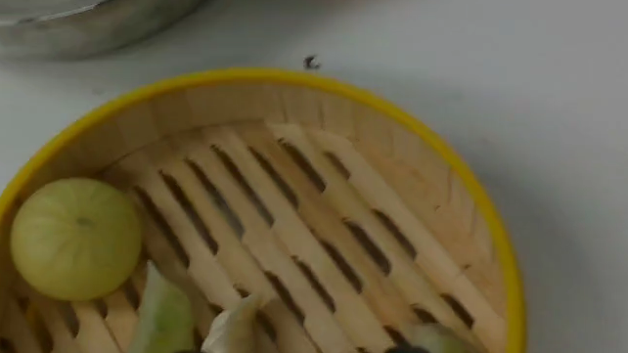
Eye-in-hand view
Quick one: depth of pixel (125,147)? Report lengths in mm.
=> 416
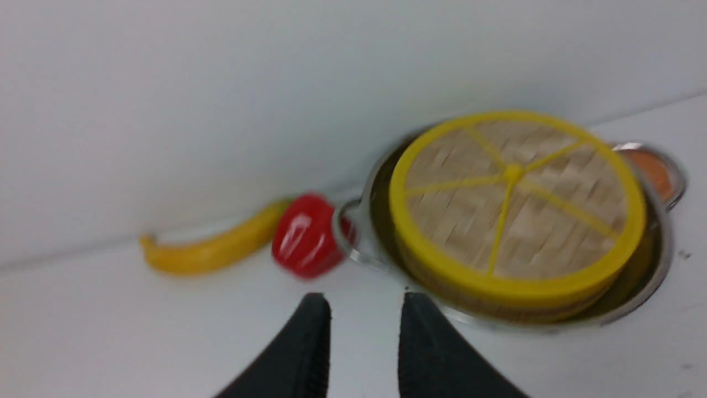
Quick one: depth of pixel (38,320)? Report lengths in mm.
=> 507
